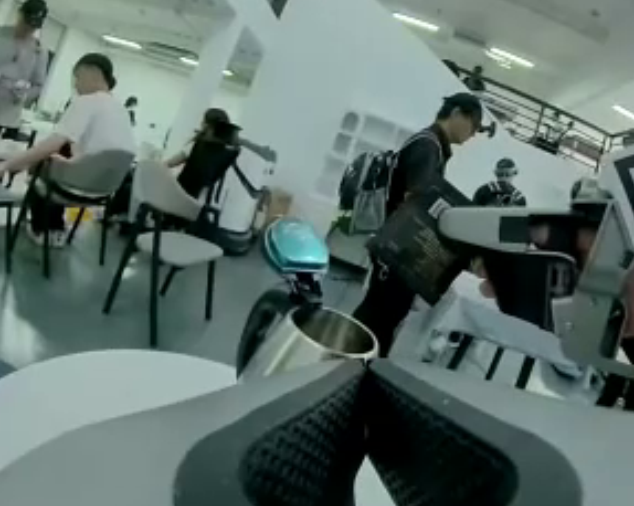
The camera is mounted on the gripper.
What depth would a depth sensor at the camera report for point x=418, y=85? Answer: approximately 3.82 meters
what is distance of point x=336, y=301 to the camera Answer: approximately 3.25 meters
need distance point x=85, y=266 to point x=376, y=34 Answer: approximately 4.20 meters
